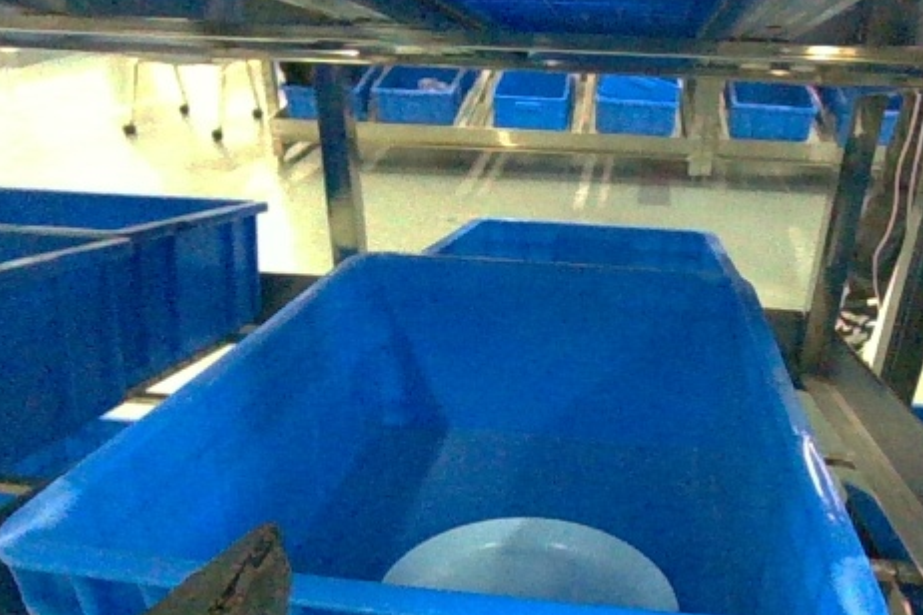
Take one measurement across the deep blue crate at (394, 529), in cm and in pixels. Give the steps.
Actual size ≈ 31.7 cm
Edges: (0, 529), (852, 529)
Size in the image = 852 − 0 = 852 px
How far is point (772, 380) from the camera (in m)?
0.460
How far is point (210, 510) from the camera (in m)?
0.424
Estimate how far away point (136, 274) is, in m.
0.840
